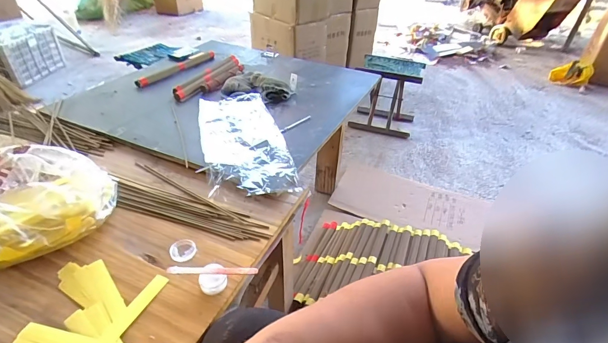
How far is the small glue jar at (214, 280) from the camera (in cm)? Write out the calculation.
Edges: (212, 263), (212, 295)
True size ≈ 4.5 cm
Apparent size = 295 - 263 = 32 px
Focal length ≈ 340 px
Distance = focal length * true size / apparent size = 340 * 4.5 / 32 = 47.8 cm
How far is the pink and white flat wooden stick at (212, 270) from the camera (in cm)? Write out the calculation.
Edges: (166, 270), (258, 270)
True size ≈ 12.7 cm
Apparent size = 258 - 166 = 92 px
Distance = focal length * true size / apparent size = 340 * 12.7 / 92 = 46.9 cm
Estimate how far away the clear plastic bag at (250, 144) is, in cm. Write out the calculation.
Edges: (199, 99), (301, 189)
True size ≈ 30.5 cm
Apparent size = sqrt((301 - 199)^2 + (189 - 99)^2) = 136 px
Distance = focal length * true size / apparent size = 340 * 30.5 / 136 = 76.2 cm
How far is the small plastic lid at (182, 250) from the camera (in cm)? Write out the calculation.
Edges: (168, 250), (197, 250)
True size ≈ 4.4 cm
Apparent size = 197 - 168 = 29 px
Distance = focal length * true size / apparent size = 340 * 4.4 / 29 = 51.6 cm
